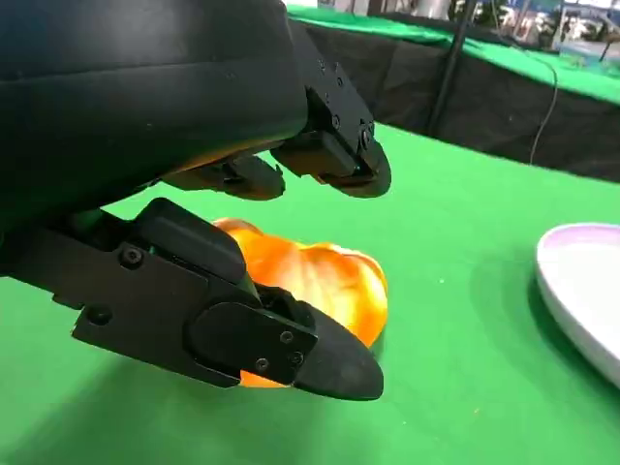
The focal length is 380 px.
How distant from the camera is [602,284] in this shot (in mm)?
255

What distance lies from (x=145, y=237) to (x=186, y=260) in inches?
0.40

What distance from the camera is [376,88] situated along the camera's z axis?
3.105ft

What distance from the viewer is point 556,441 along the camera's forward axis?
0.504 ft

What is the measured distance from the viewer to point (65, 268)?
76mm

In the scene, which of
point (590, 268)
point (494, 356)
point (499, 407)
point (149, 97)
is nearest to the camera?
point (149, 97)

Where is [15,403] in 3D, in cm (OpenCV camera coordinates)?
(-10.9, 6.2, 13.7)

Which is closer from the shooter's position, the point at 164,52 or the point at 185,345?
the point at 164,52

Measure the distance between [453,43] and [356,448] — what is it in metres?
0.92

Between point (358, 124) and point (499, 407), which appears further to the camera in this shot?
point (499, 407)

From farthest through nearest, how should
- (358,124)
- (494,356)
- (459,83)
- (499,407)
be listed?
(459,83) > (494,356) > (499,407) > (358,124)

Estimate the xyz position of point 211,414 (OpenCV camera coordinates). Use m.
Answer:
(-0.039, 0.069, 0.144)

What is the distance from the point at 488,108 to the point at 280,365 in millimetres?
933

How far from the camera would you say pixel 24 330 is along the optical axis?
0.17 metres

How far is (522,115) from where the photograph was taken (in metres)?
0.85

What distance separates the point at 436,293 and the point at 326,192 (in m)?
0.14

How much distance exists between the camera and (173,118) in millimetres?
63

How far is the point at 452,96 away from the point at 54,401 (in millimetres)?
940

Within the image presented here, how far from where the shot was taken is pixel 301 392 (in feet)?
0.52

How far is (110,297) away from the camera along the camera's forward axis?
8.0 cm

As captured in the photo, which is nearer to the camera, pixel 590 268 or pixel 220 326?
pixel 220 326

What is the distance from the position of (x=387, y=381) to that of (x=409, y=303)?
60 mm

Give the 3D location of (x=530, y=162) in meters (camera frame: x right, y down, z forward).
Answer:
(0.504, -0.169, 0.888)
